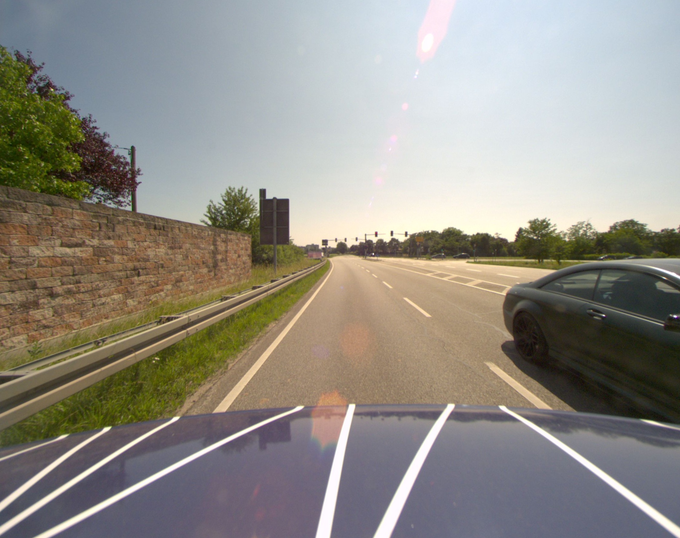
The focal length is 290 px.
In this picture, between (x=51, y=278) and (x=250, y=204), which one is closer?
(x=51, y=278)

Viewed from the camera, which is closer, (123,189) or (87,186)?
(87,186)

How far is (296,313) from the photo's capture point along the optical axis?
28.3ft

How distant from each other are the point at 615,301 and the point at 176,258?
9201 millimetres

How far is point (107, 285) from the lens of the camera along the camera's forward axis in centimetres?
574

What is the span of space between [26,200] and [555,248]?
54853mm

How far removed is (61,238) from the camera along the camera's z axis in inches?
190

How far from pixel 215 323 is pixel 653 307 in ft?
19.9

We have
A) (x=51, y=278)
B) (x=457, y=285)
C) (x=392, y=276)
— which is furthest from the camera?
(x=392, y=276)

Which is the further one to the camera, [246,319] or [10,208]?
[246,319]

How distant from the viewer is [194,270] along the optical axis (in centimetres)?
903

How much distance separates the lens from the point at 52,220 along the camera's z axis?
4663mm

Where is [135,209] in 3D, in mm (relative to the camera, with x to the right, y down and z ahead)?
(-11681, -3437, 17294)

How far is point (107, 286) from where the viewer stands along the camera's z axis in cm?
575

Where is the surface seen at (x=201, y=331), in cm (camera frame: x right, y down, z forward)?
(-210, 94, 463)

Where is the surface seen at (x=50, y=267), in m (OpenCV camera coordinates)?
(-4.36, -0.03, 4.64)

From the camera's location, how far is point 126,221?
6.19 m

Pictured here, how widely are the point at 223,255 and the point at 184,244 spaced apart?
9.39 ft

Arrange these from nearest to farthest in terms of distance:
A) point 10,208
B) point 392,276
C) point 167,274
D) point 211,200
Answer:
1. point 10,208
2. point 167,274
3. point 392,276
4. point 211,200

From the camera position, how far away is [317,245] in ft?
261

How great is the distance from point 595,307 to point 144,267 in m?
8.40

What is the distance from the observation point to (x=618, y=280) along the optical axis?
3.40 meters

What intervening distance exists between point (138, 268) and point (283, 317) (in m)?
3.49
